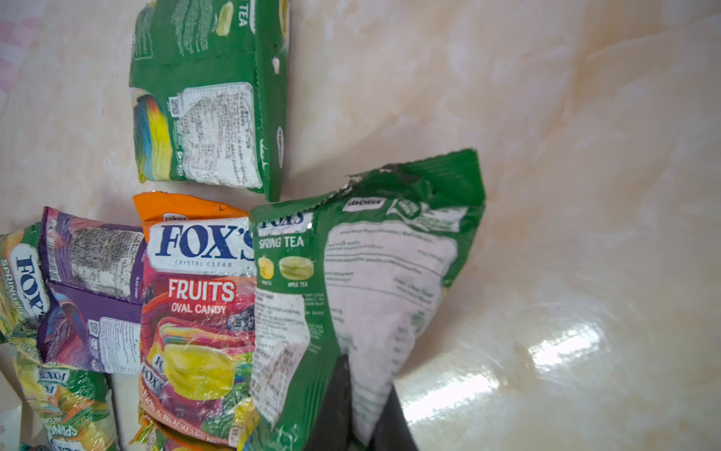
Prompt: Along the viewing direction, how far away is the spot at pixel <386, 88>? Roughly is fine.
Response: About 0.15 m.

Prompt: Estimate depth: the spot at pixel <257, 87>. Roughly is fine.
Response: About 0.14 m.

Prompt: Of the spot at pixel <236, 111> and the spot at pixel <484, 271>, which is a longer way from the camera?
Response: The spot at pixel <236, 111>.

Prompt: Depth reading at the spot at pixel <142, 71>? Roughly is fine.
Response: About 0.18 m.

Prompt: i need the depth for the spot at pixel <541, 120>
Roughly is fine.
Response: About 0.12 m.

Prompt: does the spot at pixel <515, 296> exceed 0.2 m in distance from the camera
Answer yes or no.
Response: No.

